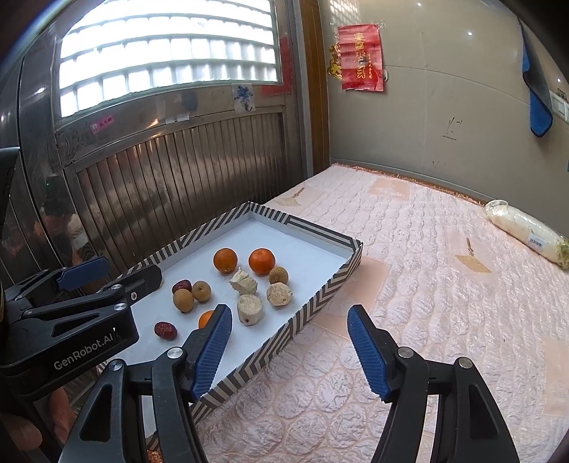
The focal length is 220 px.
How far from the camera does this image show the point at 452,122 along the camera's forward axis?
46.6cm

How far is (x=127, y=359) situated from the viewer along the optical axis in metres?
0.182

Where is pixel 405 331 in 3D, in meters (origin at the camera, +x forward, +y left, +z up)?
(0.198, -0.128, -0.083)

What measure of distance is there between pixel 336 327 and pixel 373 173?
1.757 feet

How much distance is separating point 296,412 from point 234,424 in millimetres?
55

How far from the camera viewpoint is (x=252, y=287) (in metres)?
0.241

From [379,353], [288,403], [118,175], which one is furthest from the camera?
[118,175]

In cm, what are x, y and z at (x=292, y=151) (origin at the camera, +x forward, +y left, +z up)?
(70.9, -2.5, 35.3)

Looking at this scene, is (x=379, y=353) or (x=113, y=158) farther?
(x=113, y=158)

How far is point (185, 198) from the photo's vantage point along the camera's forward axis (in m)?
0.450

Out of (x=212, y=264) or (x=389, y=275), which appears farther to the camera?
(x=212, y=264)

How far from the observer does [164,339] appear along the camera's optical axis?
20.7cm

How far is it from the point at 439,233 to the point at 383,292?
0.209m

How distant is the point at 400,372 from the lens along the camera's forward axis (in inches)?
2.50

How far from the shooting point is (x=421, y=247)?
0.308 m

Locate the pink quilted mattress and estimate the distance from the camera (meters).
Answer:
(427, 285), 0.244 meters

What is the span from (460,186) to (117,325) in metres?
0.883

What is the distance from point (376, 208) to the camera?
418 mm
